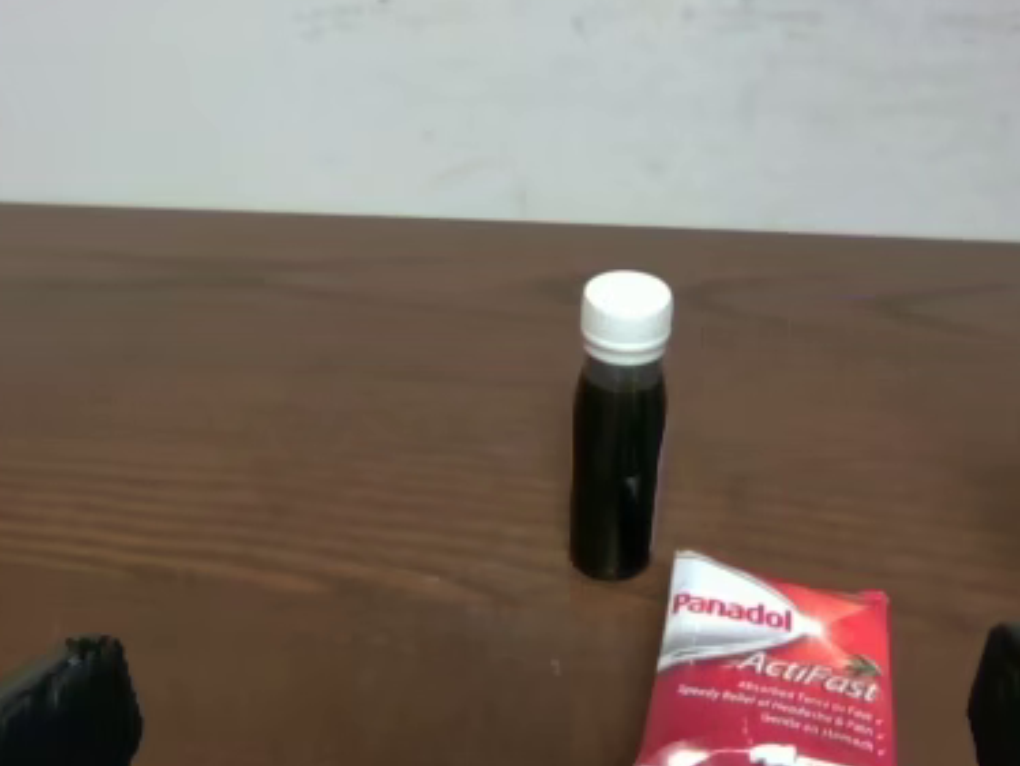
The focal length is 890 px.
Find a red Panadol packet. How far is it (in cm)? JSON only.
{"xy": [765, 764], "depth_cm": 23.2}
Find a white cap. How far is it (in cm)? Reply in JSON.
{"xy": [625, 301], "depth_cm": 28.7}
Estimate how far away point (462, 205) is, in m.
0.615
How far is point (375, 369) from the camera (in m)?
0.458
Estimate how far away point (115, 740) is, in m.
0.092
